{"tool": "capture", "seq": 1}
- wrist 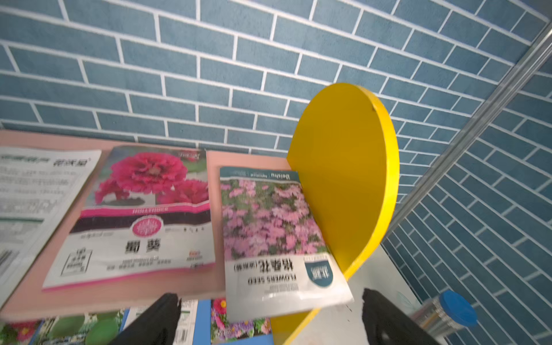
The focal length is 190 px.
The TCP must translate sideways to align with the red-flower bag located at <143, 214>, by 0.12 m to the left.
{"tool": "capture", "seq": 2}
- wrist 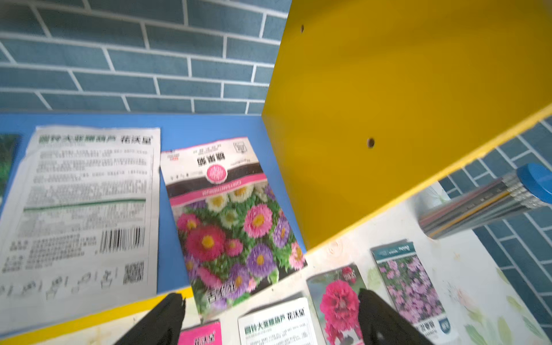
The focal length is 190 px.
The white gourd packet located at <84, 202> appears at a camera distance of 0.18 m.
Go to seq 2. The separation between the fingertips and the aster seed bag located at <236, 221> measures 0.12 m.
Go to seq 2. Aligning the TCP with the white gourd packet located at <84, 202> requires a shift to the left.
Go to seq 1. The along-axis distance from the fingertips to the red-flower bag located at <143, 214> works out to 0.09 m.
